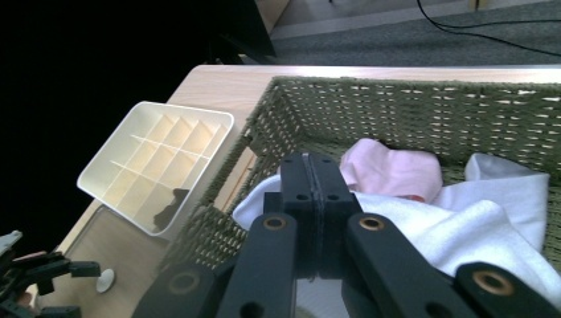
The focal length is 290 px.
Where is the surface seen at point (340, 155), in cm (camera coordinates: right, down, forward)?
(8.1, -0.3, 38.6)

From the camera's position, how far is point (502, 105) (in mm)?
233

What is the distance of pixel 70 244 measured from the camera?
546mm

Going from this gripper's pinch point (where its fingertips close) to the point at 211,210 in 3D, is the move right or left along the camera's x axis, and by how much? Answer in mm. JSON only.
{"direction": "left", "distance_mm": 83}

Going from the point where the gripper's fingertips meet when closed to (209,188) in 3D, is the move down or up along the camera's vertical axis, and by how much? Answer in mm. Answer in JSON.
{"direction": "down", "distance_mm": 26}

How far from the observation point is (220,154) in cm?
40.0

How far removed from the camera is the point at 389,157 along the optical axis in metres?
0.335

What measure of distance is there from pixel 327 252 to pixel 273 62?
5.205 ft

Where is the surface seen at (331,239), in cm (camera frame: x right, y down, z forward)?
(1.5, 2.3, 8.2)

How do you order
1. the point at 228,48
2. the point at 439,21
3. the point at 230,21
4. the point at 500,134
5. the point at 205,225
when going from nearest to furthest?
the point at 500,134 < the point at 205,225 < the point at 439,21 < the point at 230,21 < the point at 228,48

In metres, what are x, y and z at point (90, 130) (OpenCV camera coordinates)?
(-0.831, -0.121, 1.255)

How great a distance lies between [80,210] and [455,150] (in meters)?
1.466

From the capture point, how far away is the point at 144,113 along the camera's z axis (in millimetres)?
581

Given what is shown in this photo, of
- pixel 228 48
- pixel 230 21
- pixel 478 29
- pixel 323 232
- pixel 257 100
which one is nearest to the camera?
pixel 323 232

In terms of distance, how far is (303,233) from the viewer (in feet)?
0.269

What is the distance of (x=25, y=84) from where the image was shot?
1.059m

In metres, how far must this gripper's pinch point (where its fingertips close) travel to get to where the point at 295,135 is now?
0.304

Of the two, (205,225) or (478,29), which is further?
(478,29)

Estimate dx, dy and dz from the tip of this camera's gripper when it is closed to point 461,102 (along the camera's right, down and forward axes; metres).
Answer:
(0.149, -0.055, 0.137)

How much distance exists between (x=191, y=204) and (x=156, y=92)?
1.286 meters

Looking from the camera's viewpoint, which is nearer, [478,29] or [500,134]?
[500,134]

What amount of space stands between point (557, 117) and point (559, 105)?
14mm

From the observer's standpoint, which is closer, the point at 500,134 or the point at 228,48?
the point at 500,134

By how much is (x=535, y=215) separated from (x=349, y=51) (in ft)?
4.573

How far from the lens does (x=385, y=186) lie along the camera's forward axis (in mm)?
304

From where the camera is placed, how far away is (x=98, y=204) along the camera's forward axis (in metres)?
0.582

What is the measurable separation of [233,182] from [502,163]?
0.331 meters
